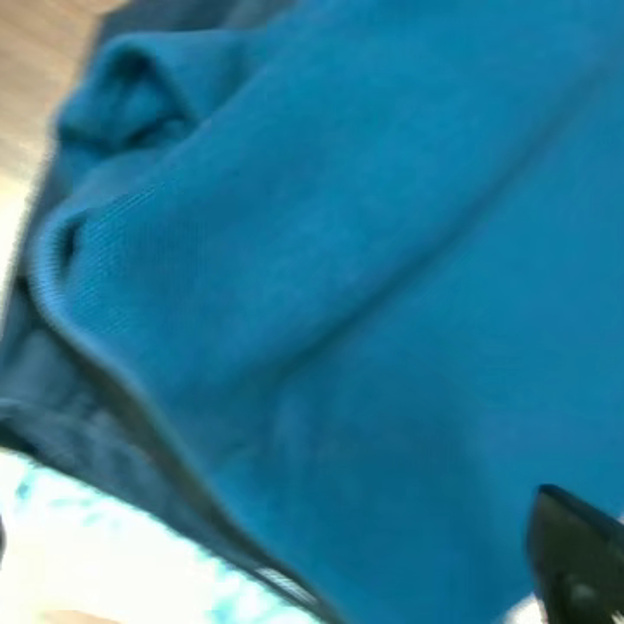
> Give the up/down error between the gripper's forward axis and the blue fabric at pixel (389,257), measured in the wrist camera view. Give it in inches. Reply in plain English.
Go 0.5 in up.
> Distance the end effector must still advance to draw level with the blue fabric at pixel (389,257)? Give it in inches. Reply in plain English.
3.5 in more.
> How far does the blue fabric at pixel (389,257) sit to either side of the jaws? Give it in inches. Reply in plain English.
Best guess: 1.5 in to the right.
